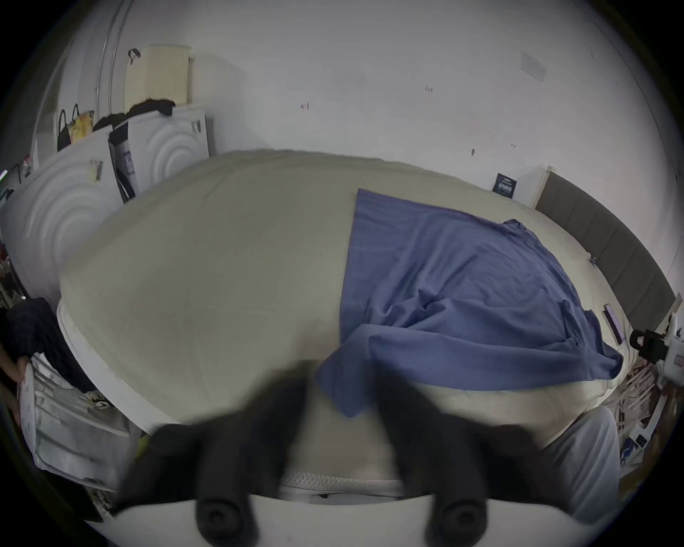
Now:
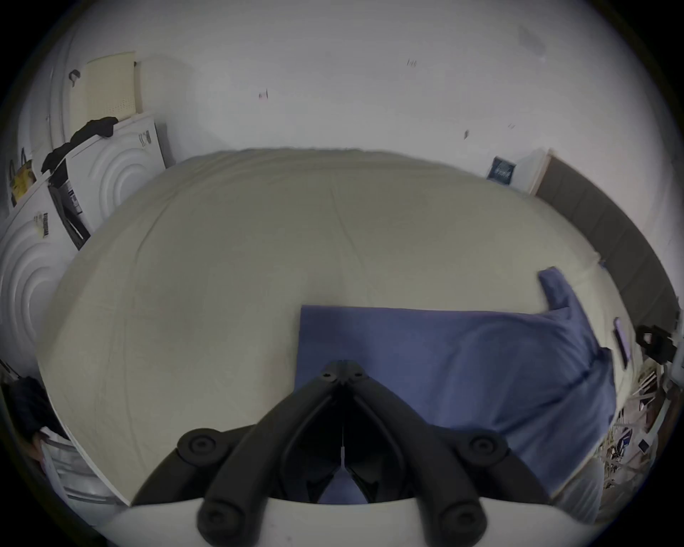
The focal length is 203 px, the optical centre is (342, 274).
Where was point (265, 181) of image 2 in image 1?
[308, 165]
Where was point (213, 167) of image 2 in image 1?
[260, 155]
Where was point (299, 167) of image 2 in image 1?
[333, 162]
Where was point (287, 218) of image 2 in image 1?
[328, 182]
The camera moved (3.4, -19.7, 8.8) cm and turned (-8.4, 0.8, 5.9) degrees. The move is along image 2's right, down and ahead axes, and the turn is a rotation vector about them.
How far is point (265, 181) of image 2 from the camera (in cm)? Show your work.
Same point in image 1: (308, 165)
Lens distortion: too large to triangulate
Depth by eye ≈ 46.3 cm
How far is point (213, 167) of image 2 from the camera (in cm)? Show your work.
Same point in image 1: (260, 155)
Lens distortion: too large to triangulate
Depth by eye ≈ 55.5 cm
